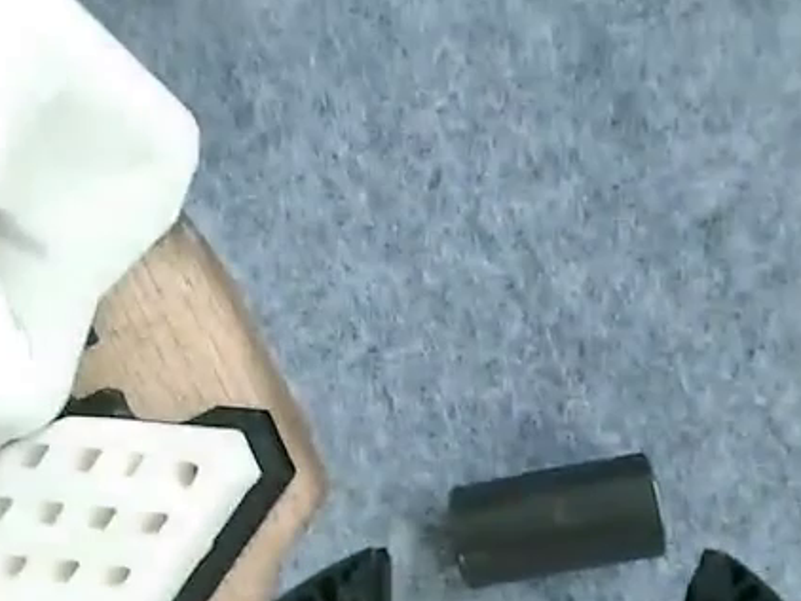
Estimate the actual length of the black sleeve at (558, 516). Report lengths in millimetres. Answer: roughly 34 mm
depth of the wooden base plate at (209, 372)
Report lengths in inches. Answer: roughly 6.3 in
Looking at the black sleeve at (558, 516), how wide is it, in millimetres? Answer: roughly 17 mm
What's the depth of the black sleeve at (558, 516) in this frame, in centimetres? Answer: roughly 13.8 cm
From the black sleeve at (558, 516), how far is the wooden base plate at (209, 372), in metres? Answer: roughly 0.071 m
